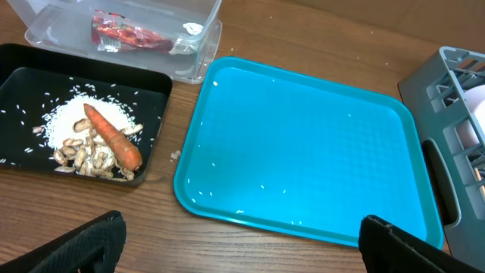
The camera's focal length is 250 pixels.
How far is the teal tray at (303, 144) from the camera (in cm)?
42.0
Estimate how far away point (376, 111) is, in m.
0.49
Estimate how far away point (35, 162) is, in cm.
32.7
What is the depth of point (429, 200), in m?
0.40
